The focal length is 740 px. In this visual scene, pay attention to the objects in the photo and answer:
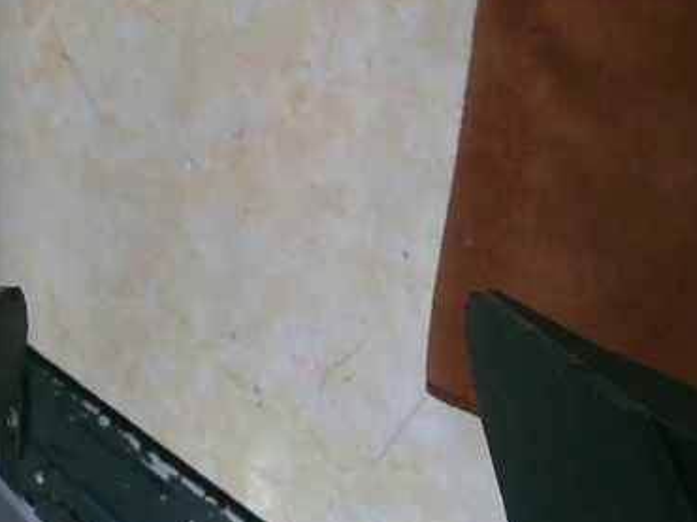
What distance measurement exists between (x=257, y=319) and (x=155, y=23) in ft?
0.546

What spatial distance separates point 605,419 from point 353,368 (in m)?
0.226

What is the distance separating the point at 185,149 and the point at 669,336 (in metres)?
0.244

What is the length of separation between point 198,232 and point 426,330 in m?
0.142

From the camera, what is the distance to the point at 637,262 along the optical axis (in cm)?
22.6

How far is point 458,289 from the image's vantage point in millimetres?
266

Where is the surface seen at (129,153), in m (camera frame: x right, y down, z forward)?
(-0.125, -0.061, 0.408)

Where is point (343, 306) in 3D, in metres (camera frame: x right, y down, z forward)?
(-0.003, 0.019, 0.318)

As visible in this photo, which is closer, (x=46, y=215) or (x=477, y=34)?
(x=477, y=34)

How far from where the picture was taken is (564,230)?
24.0 centimetres

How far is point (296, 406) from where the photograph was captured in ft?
1.132

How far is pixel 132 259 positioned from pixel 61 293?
0.312 feet

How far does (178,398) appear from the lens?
0.408 m

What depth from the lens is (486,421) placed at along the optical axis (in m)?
0.142

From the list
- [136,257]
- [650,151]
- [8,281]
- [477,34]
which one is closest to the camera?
[650,151]

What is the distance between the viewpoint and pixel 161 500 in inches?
16.85

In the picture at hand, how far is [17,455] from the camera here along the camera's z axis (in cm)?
54.5

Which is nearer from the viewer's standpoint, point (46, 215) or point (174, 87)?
point (174, 87)

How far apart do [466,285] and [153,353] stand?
221mm

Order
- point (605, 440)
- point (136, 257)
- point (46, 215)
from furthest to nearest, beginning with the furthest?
point (46, 215) > point (136, 257) > point (605, 440)

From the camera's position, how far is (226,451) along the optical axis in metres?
0.384

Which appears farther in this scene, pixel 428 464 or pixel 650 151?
pixel 428 464

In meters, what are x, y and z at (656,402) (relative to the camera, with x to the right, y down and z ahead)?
(0.036, 0.016, 0.093)
